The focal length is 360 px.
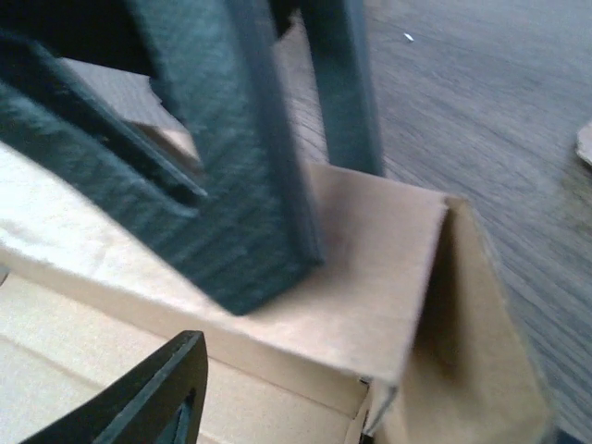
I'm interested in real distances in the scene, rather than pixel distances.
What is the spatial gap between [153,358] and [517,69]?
31.5cm

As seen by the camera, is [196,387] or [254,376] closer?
[196,387]

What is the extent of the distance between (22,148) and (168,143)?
2.0cm

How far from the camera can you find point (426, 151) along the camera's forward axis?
9.40 inches

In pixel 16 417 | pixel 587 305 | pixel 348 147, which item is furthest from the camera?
pixel 16 417

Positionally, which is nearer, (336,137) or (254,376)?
(336,137)

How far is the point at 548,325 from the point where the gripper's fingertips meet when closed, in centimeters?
12.8

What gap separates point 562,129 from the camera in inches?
8.88

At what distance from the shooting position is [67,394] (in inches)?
7.39

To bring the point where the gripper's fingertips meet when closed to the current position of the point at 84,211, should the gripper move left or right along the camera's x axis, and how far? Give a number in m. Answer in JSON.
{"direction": "left", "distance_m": 0.037}

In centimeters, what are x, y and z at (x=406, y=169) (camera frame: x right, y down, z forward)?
(7.2, -3.4, 23.2)

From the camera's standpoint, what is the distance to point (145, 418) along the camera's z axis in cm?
6.4

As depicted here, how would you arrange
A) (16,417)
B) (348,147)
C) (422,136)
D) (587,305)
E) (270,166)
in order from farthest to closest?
1. (422,136)
2. (16,417)
3. (587,305)
4. (348,147)
5. (270,166)

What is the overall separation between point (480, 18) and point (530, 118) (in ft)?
0.493

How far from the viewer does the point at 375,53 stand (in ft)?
1.079

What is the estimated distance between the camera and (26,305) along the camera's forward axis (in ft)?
0.745

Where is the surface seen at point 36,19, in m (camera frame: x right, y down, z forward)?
(-0.043, -0.034, 0.060)

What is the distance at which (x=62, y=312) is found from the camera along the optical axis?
0.220 m

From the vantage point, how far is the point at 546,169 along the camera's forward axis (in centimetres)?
20.9

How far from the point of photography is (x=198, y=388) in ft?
0.312

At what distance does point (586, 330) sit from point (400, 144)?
0.483 feet

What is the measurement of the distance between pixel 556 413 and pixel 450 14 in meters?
0.348

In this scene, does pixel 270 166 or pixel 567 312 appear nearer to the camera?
pixel 270 166

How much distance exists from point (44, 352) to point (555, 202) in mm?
299

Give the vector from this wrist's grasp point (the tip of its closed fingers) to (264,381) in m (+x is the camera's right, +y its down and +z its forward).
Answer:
(-0.016, 0.040, 0.072)

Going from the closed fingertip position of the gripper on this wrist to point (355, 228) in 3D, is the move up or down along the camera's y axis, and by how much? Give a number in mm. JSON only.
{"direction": "up", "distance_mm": 33}

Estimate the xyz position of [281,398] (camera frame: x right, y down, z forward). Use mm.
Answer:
(-6, 79, 161)
